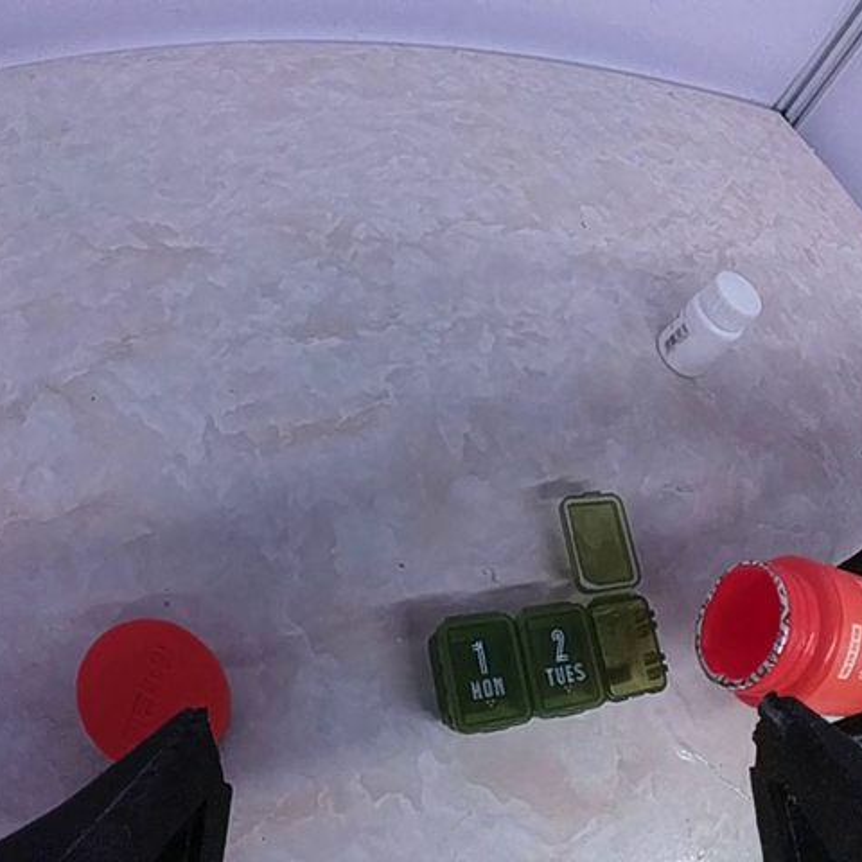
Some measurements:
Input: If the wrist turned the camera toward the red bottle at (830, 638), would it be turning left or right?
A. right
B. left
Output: A. right
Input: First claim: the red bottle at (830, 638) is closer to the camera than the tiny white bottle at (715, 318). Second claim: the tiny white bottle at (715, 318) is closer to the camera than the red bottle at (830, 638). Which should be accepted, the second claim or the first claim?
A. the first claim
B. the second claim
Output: A. the first claim
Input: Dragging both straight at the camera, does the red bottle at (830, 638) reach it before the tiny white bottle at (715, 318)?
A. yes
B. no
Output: A. yes
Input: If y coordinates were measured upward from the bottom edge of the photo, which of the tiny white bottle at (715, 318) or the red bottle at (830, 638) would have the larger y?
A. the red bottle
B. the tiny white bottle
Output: B. the tiny white bottle
